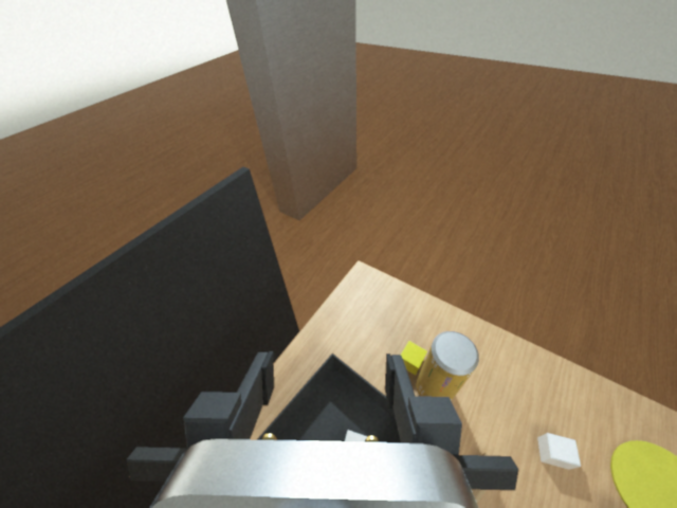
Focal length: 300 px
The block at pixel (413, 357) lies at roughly forty-five centimetres from the camera.
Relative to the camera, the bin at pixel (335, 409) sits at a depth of forty-three centimetres.
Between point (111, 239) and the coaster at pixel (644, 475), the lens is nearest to the coaster at pixel (644, 475).
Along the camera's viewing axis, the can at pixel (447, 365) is thirty-four centimetres out.
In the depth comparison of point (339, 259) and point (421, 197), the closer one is point (339, 259).
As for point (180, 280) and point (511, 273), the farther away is point (511, 273).
